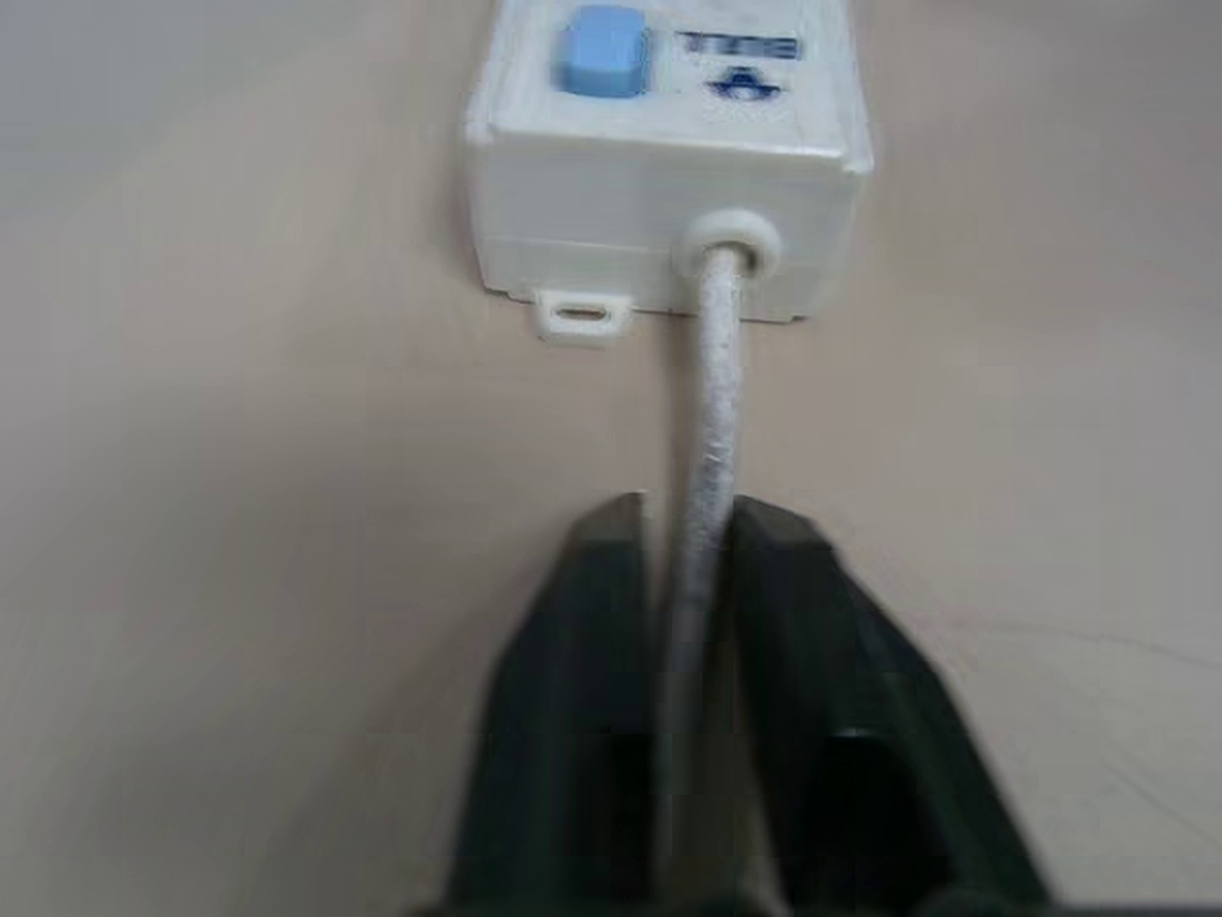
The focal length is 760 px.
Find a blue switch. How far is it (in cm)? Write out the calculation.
Location: (602, 48)
Edges: (556, 52), (648, 52)
Span in pixels = 648 - 556 = 92 px
Physical span ≈ 1.3 cm
Depth = focal length · physical span / span in pixels = 760 · 1.3 / 92 = 10.7 cm
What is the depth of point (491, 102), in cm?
10.8
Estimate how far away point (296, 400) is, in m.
0.12
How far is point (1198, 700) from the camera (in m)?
0.10
